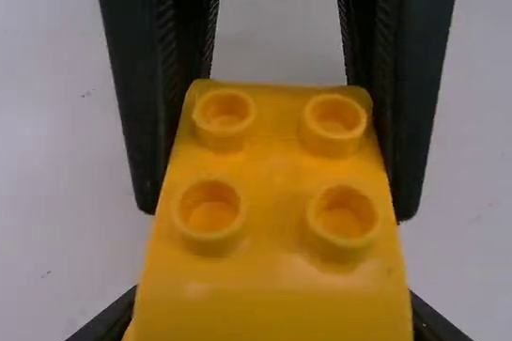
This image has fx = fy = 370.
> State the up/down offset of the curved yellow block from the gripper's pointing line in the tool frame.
up: 1.3 inches
